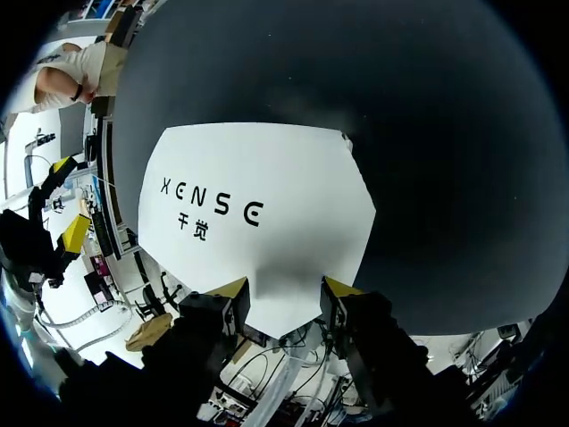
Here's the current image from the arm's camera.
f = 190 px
[request] I need the actual distance from the lid at column 255, row 213 to pixel column 315, row 95, not the on-screen one. A rough figure will do. Don't use digits.
[reply] Eleven centimetres.
[request] How far would I have to move to get from pixel column 157, row 214 to pixel column 311, row 207 in a straight line? A rough figure will do. Don't use digits.
[reply] Seventeen centimetres.
[request] which is nearer, the lid at column 255, row 213 or pixel column 157, row 214
[reply] The lid at column 255, row 213.
[request] Range to pixel column 315, row 95? A rough figure will do. Don't use digits.
[reply] Thirteen centimetres.
[request] which one closer to camera, pixel column 297, row 255 or pixel column 186, row 288?
[reply] Pixel column 297, row 255.
[request] What's the camera depth reading for pixel column 311, row 207? A rough figure will do. Don't use digits.
[reply] Twelve centimetres.
[request] Would pixel column 201, row 177 be farther from the viewpoint than pixel column 265, row 258? Return a boolean.
[reply] True
